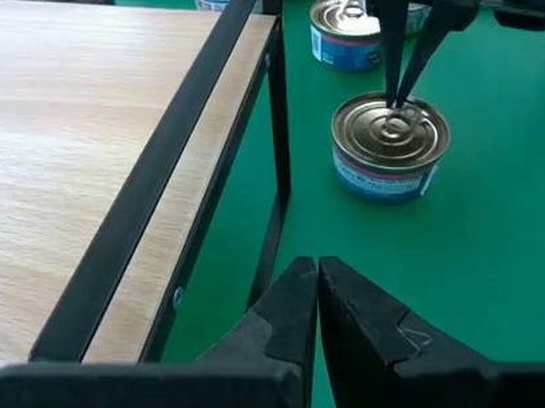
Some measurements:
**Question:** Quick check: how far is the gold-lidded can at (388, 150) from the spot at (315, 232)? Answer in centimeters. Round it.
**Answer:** Around 8 cm.

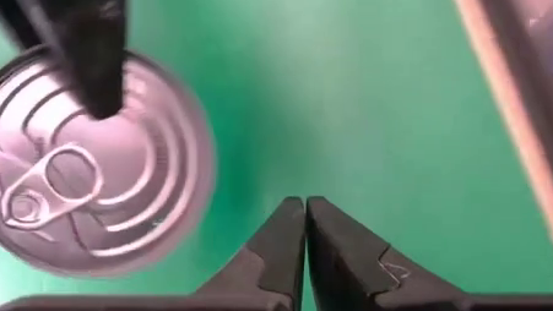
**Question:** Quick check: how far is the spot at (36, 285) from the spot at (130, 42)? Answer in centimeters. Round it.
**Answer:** Around 15 cm.

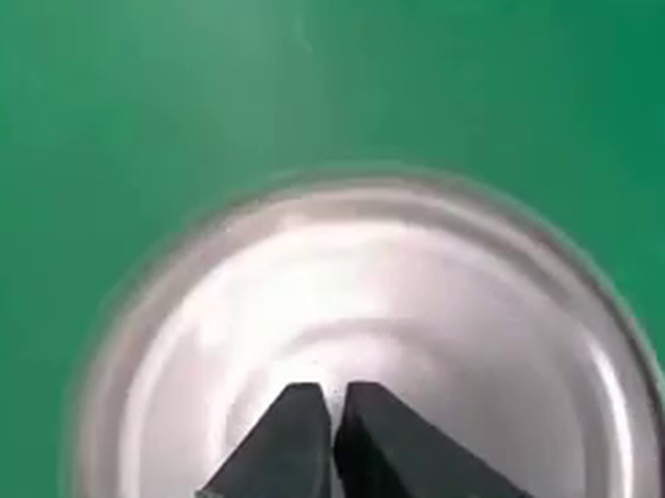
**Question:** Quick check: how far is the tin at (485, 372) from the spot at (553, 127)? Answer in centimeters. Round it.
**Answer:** Around 6 cm.

